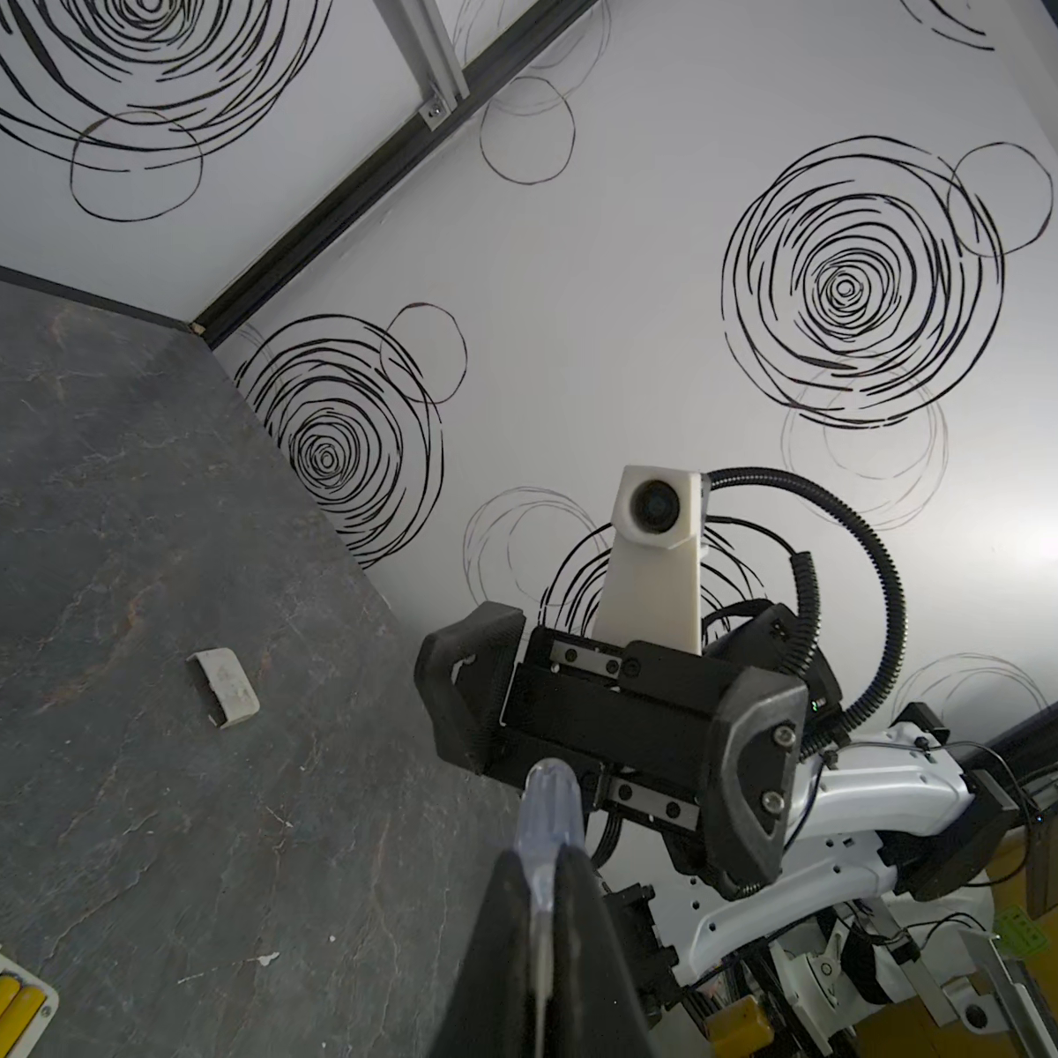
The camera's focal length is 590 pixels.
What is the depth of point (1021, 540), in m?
0.73
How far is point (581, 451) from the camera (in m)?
0.77
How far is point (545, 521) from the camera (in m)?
0.78
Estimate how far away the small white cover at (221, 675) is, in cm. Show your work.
Real size: about 5.7 cm
Edges: (208, 648), (244, 721)
Apparent size = sqrt((244 - 208)^2 + (721 - 648)^2) = 81 px
Depth = focal length * real size / apparent size = 590 * 5.7 / 81 = 41.5 cm
